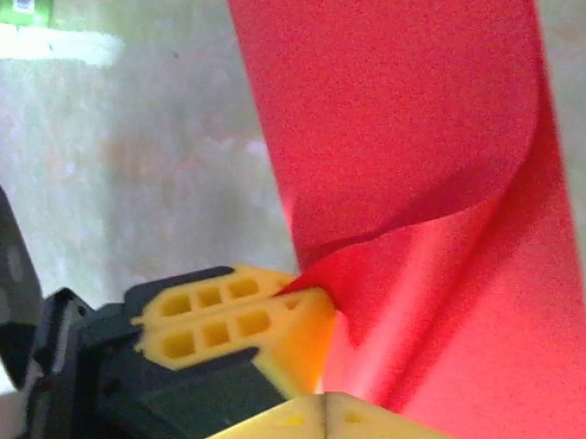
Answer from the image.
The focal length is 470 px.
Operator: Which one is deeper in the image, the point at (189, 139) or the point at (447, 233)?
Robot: The point at (189, 139).
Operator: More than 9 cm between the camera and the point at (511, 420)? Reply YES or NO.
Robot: YES.
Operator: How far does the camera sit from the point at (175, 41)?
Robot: 22.2 cm.
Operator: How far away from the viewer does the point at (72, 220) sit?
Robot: 38.4 cm.
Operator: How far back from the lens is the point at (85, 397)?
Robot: 13.7 cm.
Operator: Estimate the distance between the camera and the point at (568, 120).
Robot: 10.3 cm.
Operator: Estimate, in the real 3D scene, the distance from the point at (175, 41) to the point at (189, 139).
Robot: 4.6 cm.
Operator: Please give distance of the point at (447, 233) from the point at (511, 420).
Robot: 5.6 cm.
